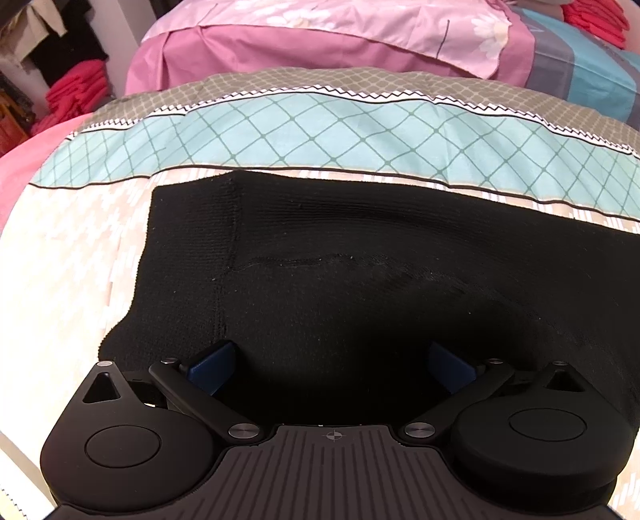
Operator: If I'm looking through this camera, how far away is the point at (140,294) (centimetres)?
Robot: 15.3 centimetres
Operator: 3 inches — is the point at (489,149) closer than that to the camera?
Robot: No
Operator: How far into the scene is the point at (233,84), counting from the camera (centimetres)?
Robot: 24.9 centimetres
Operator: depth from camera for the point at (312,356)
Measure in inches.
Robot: 5.4 inches
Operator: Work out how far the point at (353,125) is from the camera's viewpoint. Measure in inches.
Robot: 7.9 inches
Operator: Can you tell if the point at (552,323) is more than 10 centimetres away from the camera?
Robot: Yes
